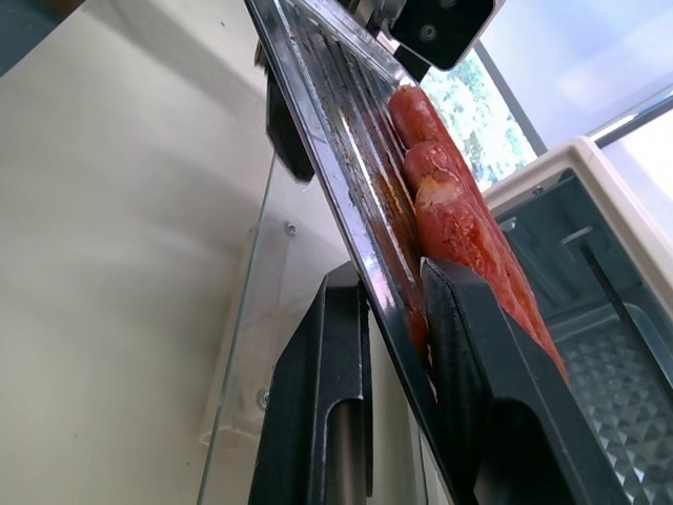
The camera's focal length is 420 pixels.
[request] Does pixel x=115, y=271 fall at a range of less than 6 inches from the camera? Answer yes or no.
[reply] no
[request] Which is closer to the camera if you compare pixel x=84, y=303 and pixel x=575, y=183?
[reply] pixel x=84, y=303
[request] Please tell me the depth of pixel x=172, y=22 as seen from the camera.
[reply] 14.2 inches
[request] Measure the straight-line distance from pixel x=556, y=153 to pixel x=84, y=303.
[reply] 10.9 inches
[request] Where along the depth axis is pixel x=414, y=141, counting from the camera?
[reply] 5.6 inches
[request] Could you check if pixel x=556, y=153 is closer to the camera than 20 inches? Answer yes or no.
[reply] yes
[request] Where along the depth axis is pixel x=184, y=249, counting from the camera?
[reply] 9.2 inches
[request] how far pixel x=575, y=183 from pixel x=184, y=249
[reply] 9.2 inches
